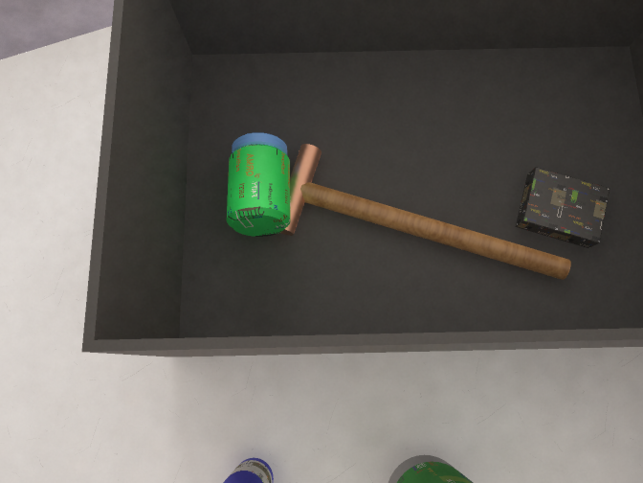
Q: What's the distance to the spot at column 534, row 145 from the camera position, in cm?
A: 63.7
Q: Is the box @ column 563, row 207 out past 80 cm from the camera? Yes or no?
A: No.
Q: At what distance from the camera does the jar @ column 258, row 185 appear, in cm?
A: 53.5
